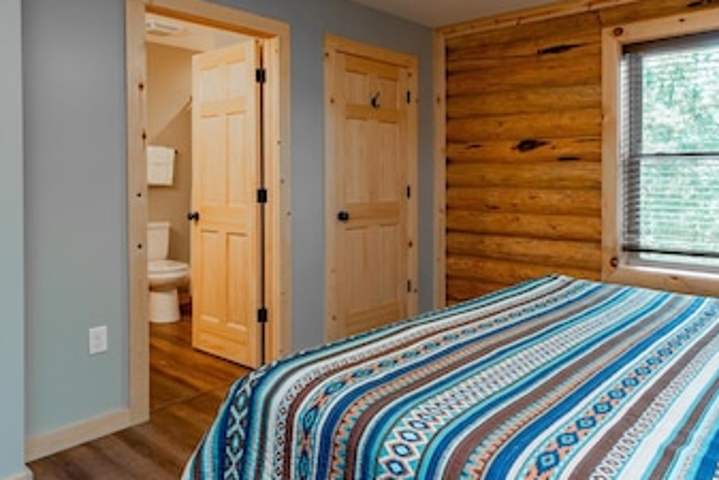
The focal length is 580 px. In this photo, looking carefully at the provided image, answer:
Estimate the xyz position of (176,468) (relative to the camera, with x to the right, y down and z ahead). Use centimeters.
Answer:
(-78, 99, 275)

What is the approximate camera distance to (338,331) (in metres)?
4.20

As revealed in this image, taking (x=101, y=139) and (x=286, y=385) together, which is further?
(x=101, y=139)

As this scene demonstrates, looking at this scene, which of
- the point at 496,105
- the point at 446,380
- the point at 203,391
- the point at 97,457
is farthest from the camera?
the point at 496,105

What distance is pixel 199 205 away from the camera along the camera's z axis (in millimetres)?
4492

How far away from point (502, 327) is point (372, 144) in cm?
255

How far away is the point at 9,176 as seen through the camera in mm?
2409

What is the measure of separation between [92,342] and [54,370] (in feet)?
0.63

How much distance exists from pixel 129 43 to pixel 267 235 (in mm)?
1406

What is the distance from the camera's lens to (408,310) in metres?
4.72

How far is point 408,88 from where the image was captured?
4.55 metres

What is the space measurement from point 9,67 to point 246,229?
6.04 ft

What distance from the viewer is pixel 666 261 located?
3630mm

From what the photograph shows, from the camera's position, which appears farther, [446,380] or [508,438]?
[446,380]

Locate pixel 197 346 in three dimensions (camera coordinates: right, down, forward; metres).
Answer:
(-1.15, 0.76, 4.51)

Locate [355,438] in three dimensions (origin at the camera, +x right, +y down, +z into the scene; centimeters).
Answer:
(0, 44, 134)

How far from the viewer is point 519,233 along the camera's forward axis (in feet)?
14.1

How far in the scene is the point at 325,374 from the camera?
5.25ft

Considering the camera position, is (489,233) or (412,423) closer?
(412,423)

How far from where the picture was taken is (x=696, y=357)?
1.68 m

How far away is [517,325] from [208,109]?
305cm

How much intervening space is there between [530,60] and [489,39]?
431 millimetres

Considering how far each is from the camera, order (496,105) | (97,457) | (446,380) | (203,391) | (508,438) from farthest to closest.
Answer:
(496,105) → (203,391) → (97,457) → (446,380) → (508,438)
